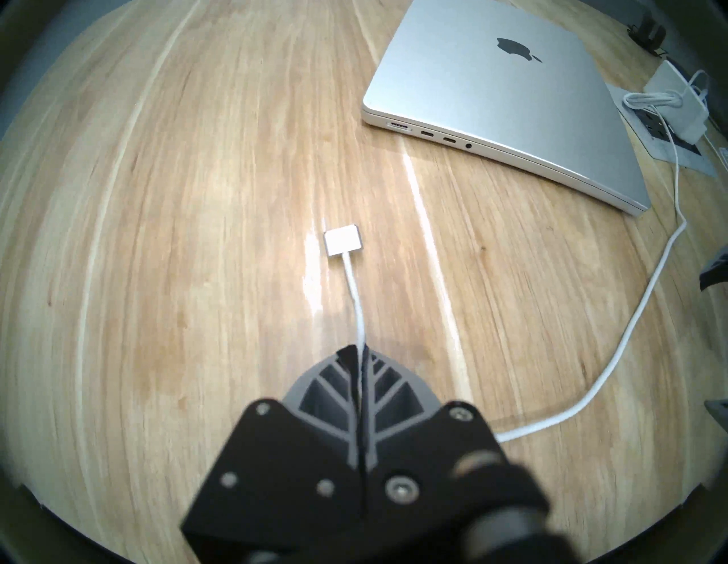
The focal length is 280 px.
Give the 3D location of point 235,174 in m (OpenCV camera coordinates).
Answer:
(-0.077, -0.064, 0.162)

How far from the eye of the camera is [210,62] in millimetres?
204

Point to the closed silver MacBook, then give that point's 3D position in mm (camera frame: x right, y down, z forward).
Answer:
[500,90], at (104, -142, 185)

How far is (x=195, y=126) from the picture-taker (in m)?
0.175

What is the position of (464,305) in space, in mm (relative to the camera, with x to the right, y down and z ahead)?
(53, 13, 142)

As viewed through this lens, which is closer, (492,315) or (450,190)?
(492,315)

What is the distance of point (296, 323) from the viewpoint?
0.133 meters

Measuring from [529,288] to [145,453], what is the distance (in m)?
0.212

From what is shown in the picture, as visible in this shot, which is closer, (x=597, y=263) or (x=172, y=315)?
(x=172, y=315)

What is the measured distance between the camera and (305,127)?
17.8 cm

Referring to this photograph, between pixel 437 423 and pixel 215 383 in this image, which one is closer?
pixel 437 423

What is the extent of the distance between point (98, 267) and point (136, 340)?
0.055 metres

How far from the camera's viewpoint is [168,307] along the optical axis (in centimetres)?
13.1

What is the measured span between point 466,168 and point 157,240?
0.631 feet

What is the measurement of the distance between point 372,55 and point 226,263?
0.706 feet

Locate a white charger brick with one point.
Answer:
[688, 115]

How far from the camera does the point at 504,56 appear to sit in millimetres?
206

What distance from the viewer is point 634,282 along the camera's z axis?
0.506 feet

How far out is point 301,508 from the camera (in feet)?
0.158
